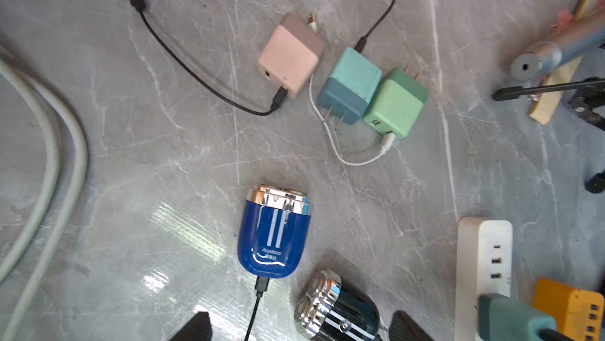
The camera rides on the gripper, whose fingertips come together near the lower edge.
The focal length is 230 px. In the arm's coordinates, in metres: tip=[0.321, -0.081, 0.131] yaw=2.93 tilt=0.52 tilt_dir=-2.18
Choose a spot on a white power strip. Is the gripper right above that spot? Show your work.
White power strip: pixel (484, 237)
Where the gripper would land: (279, 263)
Error right in the image ≈ 0.200 m
Error up in the image ≈ 0.012 m
Image right, in the arm's axes = (cos(yaw), sin(yaw)) = (cos(2.93), sin(2.93)) = (-0.978, 0.210)
Image up, in the arm's axes = (-sin(yaw), cos(yaw)) = (-0.210, -0.978)
Move = error right × image right + error up × image up = 0.200 × (-0.978, 0.210) + 0.012 × (-0.210, -0.978) = (-0.198, 0.030) m
Target = tip + move = (0.321, -0.081) + (-0.198, 0.030) = (0.123, -0.051) m
Distance to move = √((-0.198)² + 0.030²) = 0.200 m
Lined up (within 0.02 m)? 0.200 ≥ 0.02, so no
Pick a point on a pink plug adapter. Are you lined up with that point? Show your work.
Pink plug adapter: pixel (292, 52)
Where the gripper would land: (279, 263)
Error right in the image ≈ 0.012 m
Error up in the image ≈ 0.159 m
Image right, in the arm's axes = (cos(yaw), sin(yaw)) = (cos(2.93), sin(2.93)) = (-0.978, 0.210)
Image up, in the arm's axes = (-sin(yaw), cos(yaw)) = (-0.210, -0.978)
Move = error right × image right + error up × image up = 0.012 × (-0.978, 0.210) + 0.159 × (-0.210, -0.978) = (-0.045, -0.153) m
Target = tip + move = (0.321, -0.081) + (-0.045, -0.153) = (0.276, -0.234) m
Distance to move = √((-0.045)² + (-0.153)²) = 0.159 m
Lined up (within 0.02 m)? 0.159 ≥ 0.02, so no
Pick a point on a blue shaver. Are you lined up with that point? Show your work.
Blue shaver: pixel (274, 225)
Where the gripper would land: (279, 263)
Error right in the image ≈ -0.003 m
Error up in the image ≈ 0.029 m
Image right, in the arm's axes = (cos(yaw), sin(yaw)) = (cos(2.93), sin(2.93)) = (-0.978, 0.210)
Image up, in the arm's axes = (-sin(yaw), cos(yaw)) = (-0.210, -0.978)
Move = error right × image right + error up × image up = -0.003 × (-0.978, 0.210) + 0.029 × (-0.210, -0.978) = (-0.003, -0.029) m
Target = tip + move = (0.321, -0.081) + (-0.003, -0.029) = (0.318, -0.110) m
Distance to move = √((-0.003)² + (-0.029)²) = 0.029 m
Lined up (within 0.02 m)? 0.029 ≥ 0.02, so no
